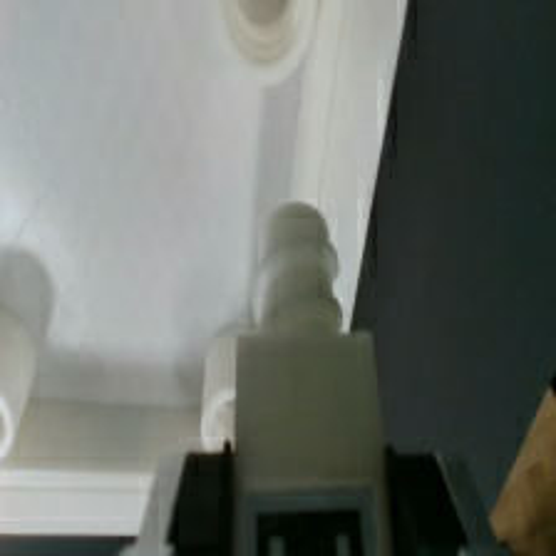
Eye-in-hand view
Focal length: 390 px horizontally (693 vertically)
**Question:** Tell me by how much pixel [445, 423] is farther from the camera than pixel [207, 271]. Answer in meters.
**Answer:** Looks like 0.057 metres.

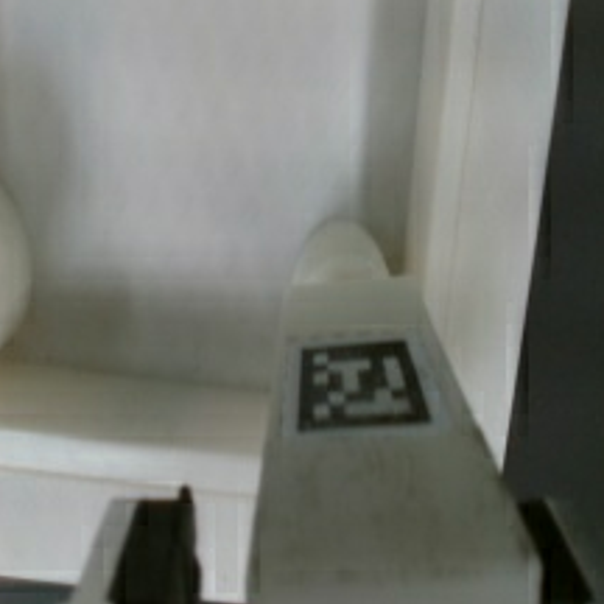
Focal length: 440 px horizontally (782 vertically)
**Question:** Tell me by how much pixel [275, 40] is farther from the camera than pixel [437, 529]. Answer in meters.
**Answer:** Looks like 0.075 metres.

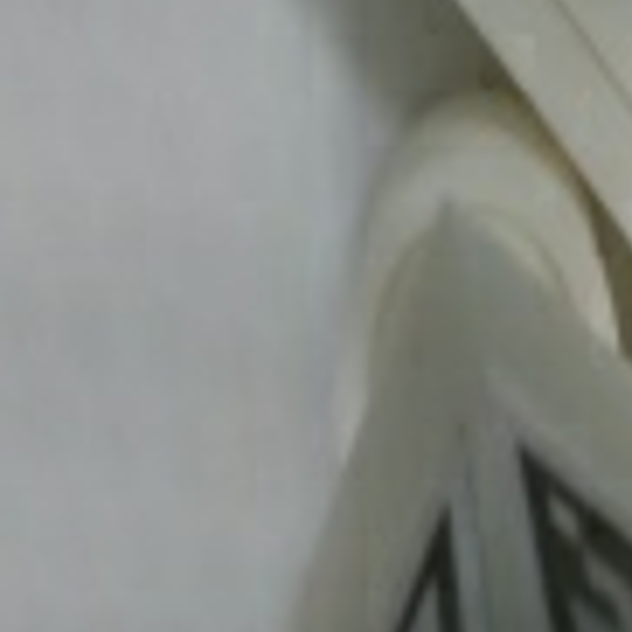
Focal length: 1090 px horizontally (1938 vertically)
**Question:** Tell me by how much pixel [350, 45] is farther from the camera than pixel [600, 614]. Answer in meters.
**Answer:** Looks like 0.071 metres.

